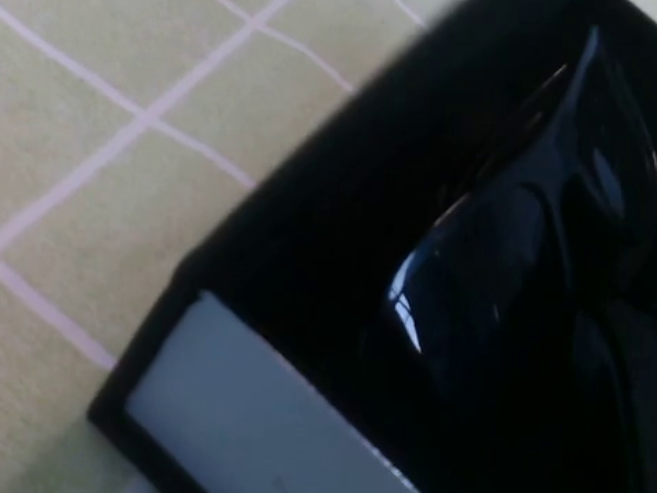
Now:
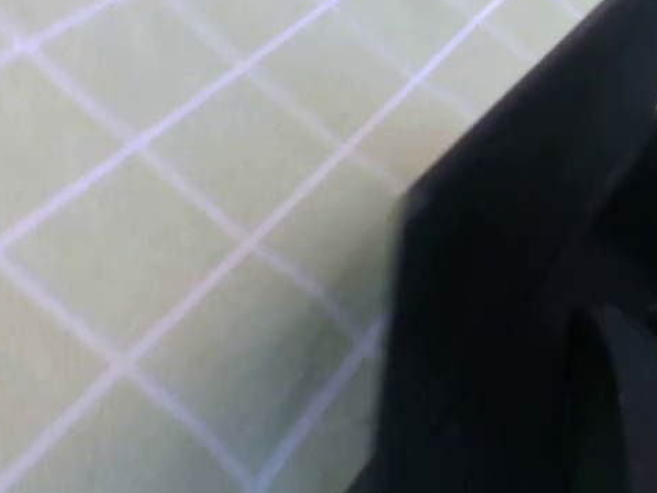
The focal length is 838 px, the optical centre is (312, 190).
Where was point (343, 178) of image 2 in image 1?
[257, 52]
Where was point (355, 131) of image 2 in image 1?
[265, 3]
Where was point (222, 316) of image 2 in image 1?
[117, 205]
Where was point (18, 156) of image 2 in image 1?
out of view
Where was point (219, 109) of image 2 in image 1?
out of view
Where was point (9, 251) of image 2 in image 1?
out of view
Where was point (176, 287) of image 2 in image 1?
[49, 169]
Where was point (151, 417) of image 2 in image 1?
[24, 333]
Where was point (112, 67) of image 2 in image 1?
out of view
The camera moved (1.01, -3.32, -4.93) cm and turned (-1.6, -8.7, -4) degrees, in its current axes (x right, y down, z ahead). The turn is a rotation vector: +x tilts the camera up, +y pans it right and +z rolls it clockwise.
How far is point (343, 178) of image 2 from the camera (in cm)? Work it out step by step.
Match in image 1: (257, 52)
Lens distortion: small
Corrected for the turn = (257, 52) rotated by (1.6, 8.7, 4) degrees = (395, 28)
Parallax in y = 28 - 178 = -150 px
Pixels from centre = 28 - 190 = -162 px
Depth = (focal length * move down - pixels from centre * move ahead) / parallax = (838 * (-3.32) - (-162) * (-4.93)) / (-150) = (-2782.16 - 798.66) / (-150) = -3580.82 / (-150) = 23.9 cm
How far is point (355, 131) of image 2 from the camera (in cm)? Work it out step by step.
Match in image 1: (265, 3)
Lens distortion: small
Corrected for the turn = (265, 3) rotated by (1.6, 8.7, 4) degrees = (407, -21)
Parallax in y = -21 - 131 = -152 px
Pixels from centre = -21 - 190 = -211 px
Depth = (focal length * move down - pixels from centre * move ahead) / parallax = (838 * (-3.32) - (-211) * (-4.93)) / (-152) = (-2782.16 - 1040.23) / (-152) = -3822.39 / (-152) = 25.1 cm
